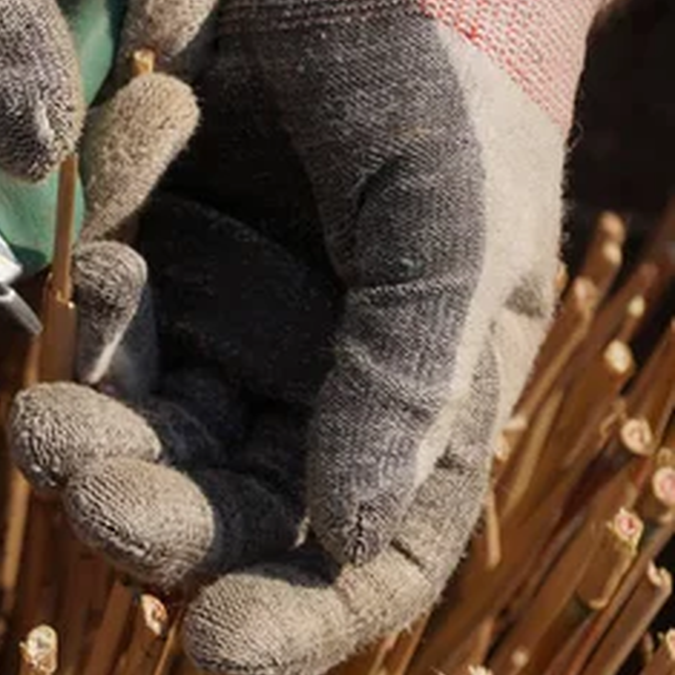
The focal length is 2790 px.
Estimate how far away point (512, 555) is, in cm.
55.1
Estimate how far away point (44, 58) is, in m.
0.468
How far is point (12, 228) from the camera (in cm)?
49.3
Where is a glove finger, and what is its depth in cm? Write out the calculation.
Pixel: (400, 328)
Edges: (354, 558), (446, 81)
Size in pixels = √((446 - 354)² + (558 - 81)²) = 486 px
Actual size ≈ 8.3 cm
Distance from the camera = focal length · actual size / size in pixels = 2790 · 8.3 / 486 = 47.6 cm
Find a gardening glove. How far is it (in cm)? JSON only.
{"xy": [340, 202], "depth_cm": 49.8}
